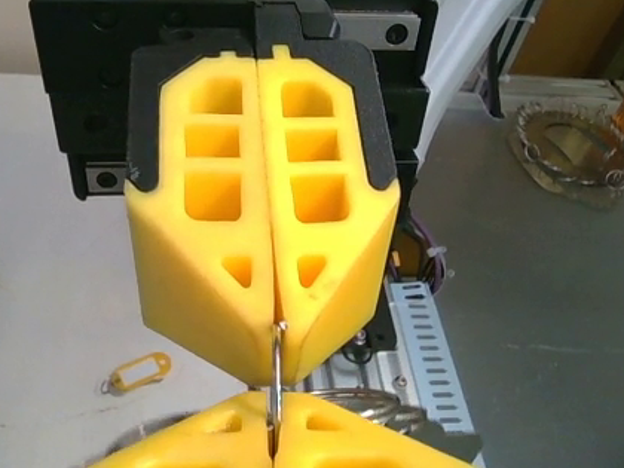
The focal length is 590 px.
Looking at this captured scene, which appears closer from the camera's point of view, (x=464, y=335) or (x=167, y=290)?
(x=167, y=290)

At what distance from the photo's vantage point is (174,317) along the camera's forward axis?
0.352 ft

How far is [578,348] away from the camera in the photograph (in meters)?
0.564

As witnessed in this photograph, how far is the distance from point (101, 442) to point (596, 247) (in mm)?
535

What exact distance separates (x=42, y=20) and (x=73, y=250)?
44.2 centimetres

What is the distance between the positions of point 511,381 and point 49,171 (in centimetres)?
49.2

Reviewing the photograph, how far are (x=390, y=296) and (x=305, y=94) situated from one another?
45.8 centimetres

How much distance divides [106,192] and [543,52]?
1.060m

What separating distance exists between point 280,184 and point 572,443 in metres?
0.487

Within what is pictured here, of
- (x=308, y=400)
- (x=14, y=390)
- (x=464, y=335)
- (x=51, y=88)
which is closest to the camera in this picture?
(x=308, y=400)

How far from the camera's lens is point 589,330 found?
581 millimetres

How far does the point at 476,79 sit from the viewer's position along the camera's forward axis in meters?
0.798

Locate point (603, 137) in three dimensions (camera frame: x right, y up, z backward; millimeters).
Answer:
(373, 125, -771)

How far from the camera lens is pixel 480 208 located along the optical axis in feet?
2.177

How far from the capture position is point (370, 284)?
113 mm

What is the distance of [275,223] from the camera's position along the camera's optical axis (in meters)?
0.102

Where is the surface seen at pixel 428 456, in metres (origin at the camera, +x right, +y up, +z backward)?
(0.014, -0.027, -0.073)

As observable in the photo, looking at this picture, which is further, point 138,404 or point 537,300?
point 537,300

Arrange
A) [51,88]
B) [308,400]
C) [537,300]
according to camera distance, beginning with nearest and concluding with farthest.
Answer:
[308,400] < [51,88] < [537,300]

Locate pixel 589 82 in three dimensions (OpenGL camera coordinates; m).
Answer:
(0.404, 0.223, -0.875)

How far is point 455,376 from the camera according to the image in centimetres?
52.0

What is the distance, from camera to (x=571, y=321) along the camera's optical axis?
0.584 metres

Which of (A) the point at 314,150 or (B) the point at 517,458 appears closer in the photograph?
(A) the point at 314,150
